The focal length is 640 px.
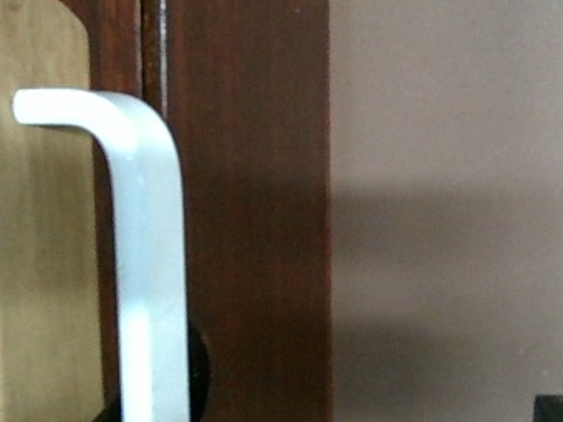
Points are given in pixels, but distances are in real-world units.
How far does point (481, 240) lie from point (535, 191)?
0.098ft

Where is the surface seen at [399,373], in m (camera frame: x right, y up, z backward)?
(0.051, -0.070, -0.276)

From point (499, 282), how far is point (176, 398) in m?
0.15

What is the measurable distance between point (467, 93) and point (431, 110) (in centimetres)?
1.6

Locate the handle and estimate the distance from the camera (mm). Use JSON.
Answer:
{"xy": [149, 328], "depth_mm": 132}

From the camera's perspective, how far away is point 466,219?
25.3cm

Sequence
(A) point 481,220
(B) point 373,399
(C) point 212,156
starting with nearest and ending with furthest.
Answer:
(C) point 212,156, (A) point 481,220, (B) point 373,399

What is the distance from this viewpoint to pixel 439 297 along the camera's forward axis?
0.26 m

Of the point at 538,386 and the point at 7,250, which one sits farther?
the point at 538,386

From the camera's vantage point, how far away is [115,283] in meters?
0.17

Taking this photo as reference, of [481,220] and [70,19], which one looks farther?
[481,220]

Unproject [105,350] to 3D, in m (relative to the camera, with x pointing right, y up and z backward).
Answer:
(-0.041, -0.033, -0.163)

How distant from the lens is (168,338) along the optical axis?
0.443ft

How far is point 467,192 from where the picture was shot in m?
0.25

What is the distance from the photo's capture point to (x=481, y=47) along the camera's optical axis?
24.1 centimetres

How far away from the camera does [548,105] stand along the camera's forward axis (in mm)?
231

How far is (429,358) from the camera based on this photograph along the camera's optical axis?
268 mm

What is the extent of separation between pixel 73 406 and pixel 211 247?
0.06 m
